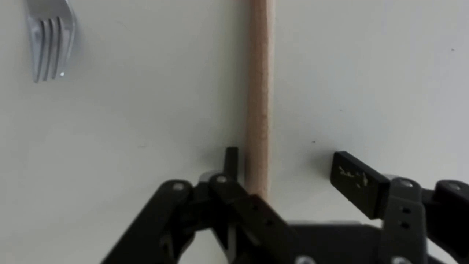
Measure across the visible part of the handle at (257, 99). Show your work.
Real size: about 1.4 cm
Edges: (248, 99), (271, 100)
Size in the image = sqrt((271 - 248)^2 + (100 - 99)^2) = 23 px
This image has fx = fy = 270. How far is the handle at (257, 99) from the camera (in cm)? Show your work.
Distance from the camera = focal length * real size / size in the image = 270 * 1.4 / 23 = 16.4 cm
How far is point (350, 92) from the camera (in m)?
0.154
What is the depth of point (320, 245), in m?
0.085
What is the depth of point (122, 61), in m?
0.158
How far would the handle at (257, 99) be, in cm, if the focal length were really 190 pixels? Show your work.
Distance from the camera = focal length * real size / size in the image = 190 * 1.4 / 23 = 11.6 cm
